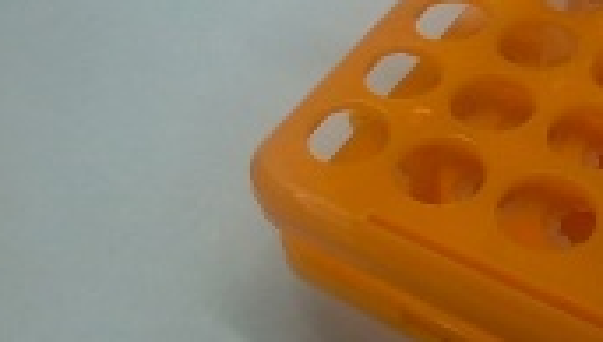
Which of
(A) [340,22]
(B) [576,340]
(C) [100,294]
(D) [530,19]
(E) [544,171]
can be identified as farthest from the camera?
(A) [340,22]

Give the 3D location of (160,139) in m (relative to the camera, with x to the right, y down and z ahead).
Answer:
(-0.046, -0.010, 0.248)

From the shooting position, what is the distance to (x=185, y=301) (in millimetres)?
203

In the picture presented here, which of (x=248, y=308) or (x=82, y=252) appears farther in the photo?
(x=82, y=252)

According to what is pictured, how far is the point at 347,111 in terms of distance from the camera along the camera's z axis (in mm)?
171

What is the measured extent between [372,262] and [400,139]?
27 millimetres

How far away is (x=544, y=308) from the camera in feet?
0.430

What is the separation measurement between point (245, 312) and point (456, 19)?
3.57 inches

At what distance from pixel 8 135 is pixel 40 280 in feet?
0.226

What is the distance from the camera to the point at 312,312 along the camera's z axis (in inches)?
7.65

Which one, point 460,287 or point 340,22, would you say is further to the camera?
point 340,22

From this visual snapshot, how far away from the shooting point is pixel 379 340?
185 mm

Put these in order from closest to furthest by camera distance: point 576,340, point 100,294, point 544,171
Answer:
point 576,340 < point 544,171 < point 100,294

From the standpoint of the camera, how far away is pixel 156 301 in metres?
0.205

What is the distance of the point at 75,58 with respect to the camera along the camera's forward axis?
28.8cm

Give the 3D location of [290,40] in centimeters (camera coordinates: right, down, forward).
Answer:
(-0.4, -4.7, 27.2)

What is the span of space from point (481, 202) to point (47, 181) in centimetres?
15.0

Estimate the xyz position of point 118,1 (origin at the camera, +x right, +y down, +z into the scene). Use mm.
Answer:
(-75, -70, 310)

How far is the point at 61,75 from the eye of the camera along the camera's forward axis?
281 mm

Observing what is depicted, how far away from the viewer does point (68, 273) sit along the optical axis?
8.50 inches

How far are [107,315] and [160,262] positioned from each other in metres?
0.020

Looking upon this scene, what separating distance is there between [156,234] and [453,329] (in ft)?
0.321
